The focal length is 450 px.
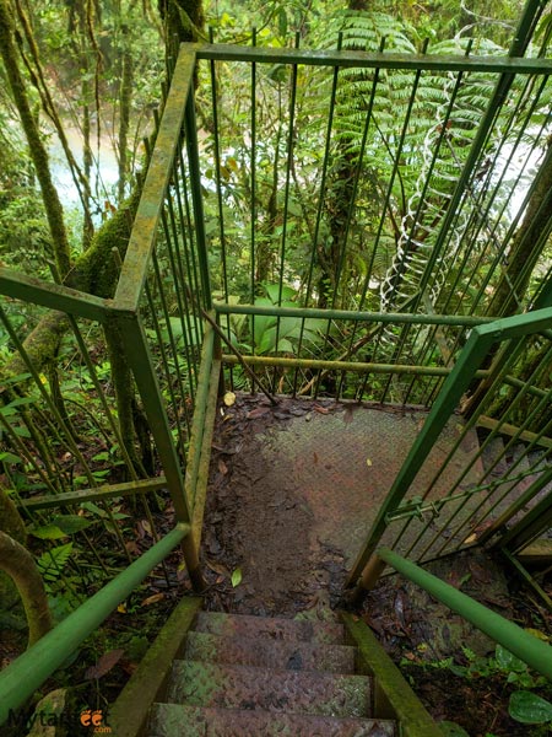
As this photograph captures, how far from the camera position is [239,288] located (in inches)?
221

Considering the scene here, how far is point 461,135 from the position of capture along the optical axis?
3414 millimetres

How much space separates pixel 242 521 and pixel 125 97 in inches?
229

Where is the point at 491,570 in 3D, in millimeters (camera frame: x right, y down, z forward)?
(1317, 1234, 2750)

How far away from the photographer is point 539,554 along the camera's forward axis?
260 centimetres

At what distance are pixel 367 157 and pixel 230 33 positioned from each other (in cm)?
158

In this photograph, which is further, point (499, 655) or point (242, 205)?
point (242, 205)

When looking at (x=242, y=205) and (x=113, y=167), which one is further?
(x=113, y=167)

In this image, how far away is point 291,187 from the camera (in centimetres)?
510

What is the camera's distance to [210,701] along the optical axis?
1925 mm

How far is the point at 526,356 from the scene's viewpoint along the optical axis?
3480 millimetres

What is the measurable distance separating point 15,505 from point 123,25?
687cm

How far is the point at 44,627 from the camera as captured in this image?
1.54 m

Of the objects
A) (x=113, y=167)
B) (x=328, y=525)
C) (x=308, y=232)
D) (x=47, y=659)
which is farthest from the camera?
(x=113, y=167)

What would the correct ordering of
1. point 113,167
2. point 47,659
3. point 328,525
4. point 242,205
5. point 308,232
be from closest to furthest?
1. point 47,659
2. point 328,525
3. point 308,232
4. point 242,205
5. point 113,167

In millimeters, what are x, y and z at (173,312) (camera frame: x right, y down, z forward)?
(-1147, -625, 5035)

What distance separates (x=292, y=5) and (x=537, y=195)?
2.34 metres

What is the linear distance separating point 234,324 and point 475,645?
3041 mm

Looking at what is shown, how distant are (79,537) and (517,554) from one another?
8.75 ft

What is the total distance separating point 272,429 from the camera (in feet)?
10.8

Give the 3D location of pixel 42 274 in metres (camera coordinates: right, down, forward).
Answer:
(-2.80, -1.13, 5.39)

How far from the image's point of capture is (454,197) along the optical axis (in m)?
2.32

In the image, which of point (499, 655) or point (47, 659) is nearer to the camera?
point (47, 659)
